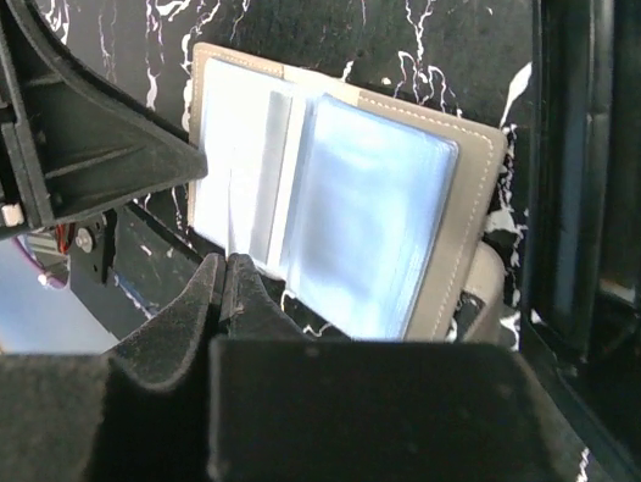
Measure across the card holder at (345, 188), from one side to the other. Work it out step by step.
Real size: about 9.8 cm
Edge pixels: (291, 291), (355, 86)
Apparent size = sqrt((355 - 291)^2 + (291 - 86)^2) = 215 px
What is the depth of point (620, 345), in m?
0.15
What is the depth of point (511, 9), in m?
0.17
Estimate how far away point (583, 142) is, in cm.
12.8
